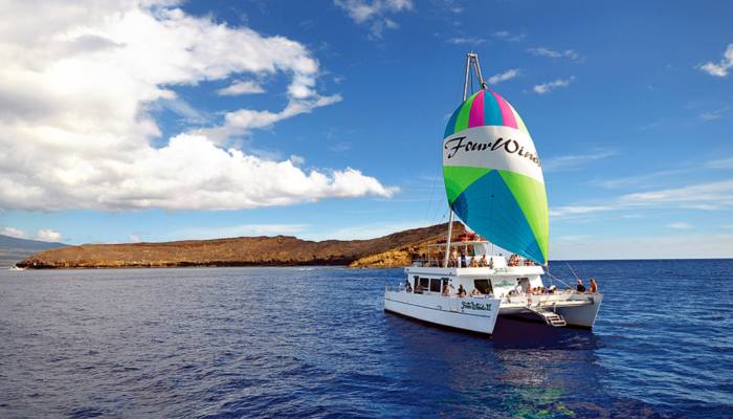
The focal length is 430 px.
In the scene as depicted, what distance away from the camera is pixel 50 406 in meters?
14.5

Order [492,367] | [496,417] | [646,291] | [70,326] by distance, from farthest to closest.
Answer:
1. [646,291]
2. [70,326]
3. [492,367]
4. [496,417]

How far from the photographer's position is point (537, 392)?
1473 centimetres

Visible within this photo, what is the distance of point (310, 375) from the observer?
17.8 m

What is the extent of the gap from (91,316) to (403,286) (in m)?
26.8

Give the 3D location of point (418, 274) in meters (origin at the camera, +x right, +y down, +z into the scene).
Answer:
(3.51, 4.43, 29.23)

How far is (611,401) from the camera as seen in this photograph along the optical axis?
1380cm

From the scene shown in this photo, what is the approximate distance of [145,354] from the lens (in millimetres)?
22031

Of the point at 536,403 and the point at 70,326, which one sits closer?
the point at 536,403

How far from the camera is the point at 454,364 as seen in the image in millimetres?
18531

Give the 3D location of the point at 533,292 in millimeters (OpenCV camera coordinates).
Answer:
(9107, 4539, 23562)

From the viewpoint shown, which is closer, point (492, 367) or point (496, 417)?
point (496, 417)

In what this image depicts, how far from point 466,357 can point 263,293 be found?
41.1 m

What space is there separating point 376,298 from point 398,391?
32.7 meters

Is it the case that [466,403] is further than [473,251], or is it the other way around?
[473,251]

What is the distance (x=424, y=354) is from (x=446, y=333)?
4.41 m

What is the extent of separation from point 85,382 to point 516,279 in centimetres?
2178

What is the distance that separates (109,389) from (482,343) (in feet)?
54.3

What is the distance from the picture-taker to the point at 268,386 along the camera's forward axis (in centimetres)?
1642

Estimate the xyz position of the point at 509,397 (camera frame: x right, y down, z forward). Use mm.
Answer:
(4739, 6232, 14328)

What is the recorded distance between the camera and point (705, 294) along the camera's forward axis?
47594 millimetres

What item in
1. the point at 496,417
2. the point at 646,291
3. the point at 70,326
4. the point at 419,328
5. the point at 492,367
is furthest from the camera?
the point at 646,291

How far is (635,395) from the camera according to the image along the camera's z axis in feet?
47.1
